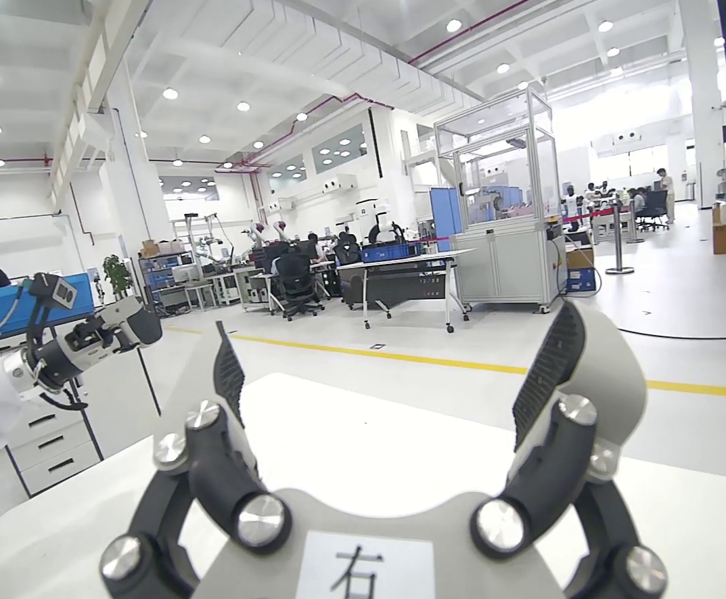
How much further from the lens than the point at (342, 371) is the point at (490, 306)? Approx. 76 cm
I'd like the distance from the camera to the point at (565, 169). Approx. 556 cm
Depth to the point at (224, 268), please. Approx. 602 cm
